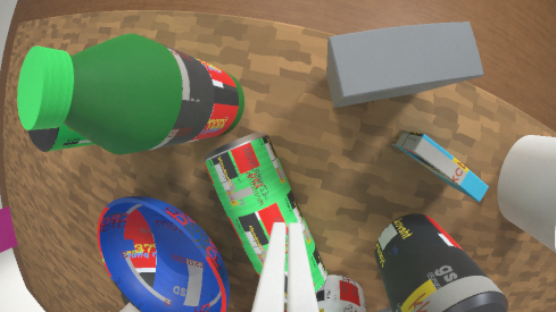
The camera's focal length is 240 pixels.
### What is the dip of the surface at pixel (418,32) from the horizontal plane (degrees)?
about 1 deg

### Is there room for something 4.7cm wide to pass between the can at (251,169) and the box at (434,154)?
yes

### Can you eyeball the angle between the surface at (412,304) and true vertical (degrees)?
about 0 deg

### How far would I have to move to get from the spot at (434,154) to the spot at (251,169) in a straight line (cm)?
about 11.9cm

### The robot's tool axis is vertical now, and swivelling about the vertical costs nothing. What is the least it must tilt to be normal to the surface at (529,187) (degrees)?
about 89 deg

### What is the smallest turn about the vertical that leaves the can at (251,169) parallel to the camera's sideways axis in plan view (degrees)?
about 67 deg

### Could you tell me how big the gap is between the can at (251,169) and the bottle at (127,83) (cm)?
about 1.1cm

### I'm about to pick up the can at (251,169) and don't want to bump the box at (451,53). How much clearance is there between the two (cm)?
about 5.3cm

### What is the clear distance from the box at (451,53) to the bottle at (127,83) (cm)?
about 7.1cm

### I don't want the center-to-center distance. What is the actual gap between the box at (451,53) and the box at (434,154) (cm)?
about 2.7cm

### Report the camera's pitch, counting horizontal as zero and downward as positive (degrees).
about 76 deg

